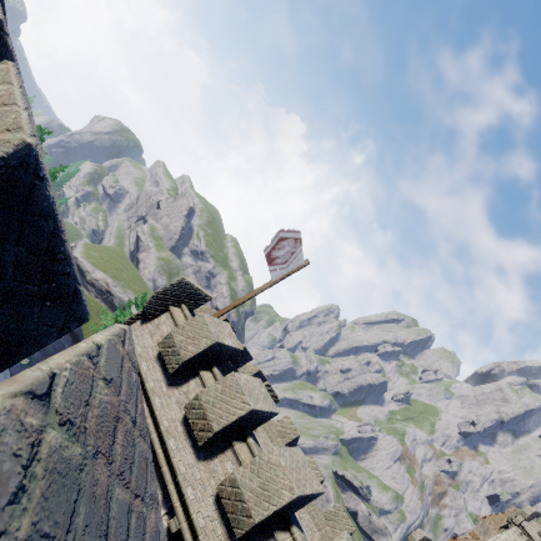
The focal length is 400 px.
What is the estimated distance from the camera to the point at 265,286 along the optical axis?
49.0 feet

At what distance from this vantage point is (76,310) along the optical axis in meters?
2.80

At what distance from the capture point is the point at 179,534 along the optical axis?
985 centimetres

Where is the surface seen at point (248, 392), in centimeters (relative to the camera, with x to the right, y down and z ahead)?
(-63, 350, 1095)

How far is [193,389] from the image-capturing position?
11914 mm

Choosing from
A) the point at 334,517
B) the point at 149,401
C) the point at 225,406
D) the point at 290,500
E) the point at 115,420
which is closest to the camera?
the point at 115,420

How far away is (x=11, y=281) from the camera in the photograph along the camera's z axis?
246 centimetres

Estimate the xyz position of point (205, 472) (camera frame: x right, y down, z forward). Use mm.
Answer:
(-1733, 5447, 10216)

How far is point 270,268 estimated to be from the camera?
14146mm

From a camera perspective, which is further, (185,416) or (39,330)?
(185,416)

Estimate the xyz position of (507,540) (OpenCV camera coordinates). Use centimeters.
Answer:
(3150, 3595, 4867)

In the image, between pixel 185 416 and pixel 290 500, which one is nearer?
pixel 290 500

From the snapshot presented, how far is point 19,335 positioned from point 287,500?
816 cm

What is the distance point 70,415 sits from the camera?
36.4 inches

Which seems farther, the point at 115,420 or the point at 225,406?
the point at 225,406

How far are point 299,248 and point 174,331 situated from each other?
511 cm

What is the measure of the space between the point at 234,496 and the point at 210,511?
35.0 inches

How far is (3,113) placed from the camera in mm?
2369

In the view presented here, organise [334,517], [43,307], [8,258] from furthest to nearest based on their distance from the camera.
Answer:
[334,517] → [43,307] → [8,258]

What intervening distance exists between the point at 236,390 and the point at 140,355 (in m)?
4.11

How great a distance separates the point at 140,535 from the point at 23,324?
187cm

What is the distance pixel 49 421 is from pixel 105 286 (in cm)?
8262

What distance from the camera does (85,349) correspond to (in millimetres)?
1166
